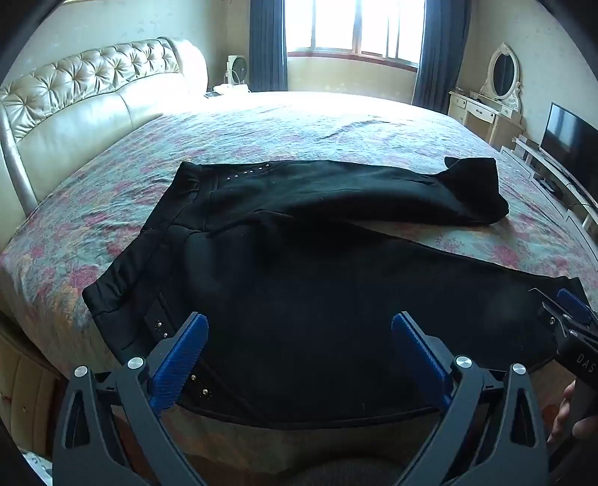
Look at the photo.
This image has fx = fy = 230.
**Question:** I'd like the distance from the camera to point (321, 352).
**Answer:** 163 mm

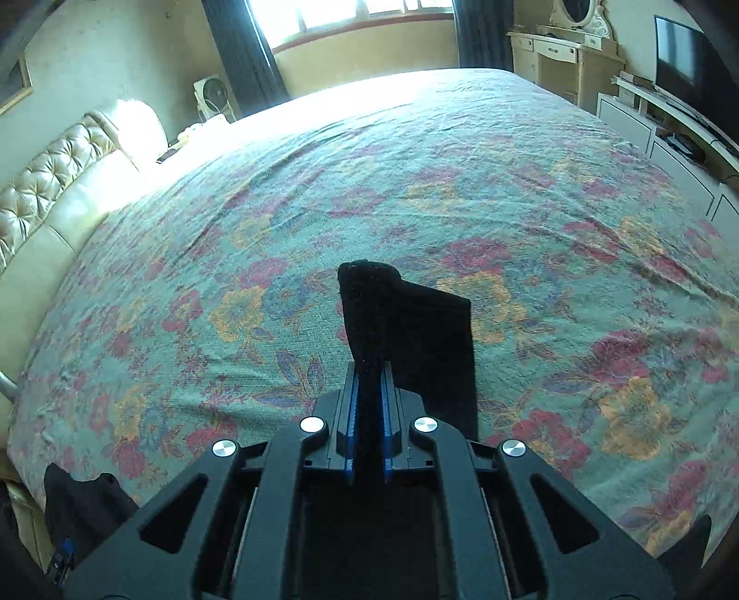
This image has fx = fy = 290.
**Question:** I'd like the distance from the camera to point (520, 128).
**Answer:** 366 mm

